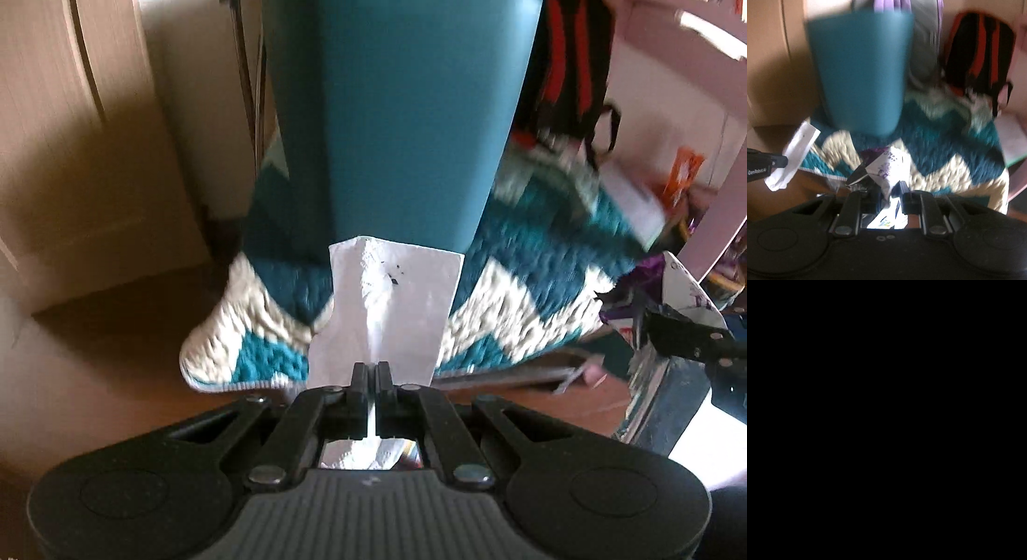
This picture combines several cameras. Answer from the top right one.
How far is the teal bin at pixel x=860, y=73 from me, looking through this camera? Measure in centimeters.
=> 27.2cm.
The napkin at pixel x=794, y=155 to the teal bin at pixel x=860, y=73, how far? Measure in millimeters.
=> 190mm.
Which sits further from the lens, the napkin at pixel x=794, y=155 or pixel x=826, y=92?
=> Pixel x=826, y=92.
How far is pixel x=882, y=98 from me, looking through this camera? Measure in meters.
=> 0.312m.
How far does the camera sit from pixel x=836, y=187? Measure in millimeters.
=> 682mm.
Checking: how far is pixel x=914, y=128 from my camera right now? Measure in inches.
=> 16.6in.
